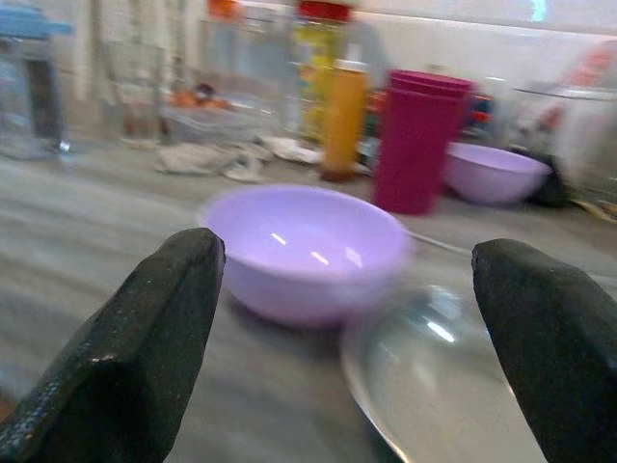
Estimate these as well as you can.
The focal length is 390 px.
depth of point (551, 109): 0.592 m
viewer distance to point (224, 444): 0.177 m
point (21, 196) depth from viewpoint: 0.389 m
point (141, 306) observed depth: 0.063 m
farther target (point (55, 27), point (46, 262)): point (55, 27)
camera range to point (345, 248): 0.307 m
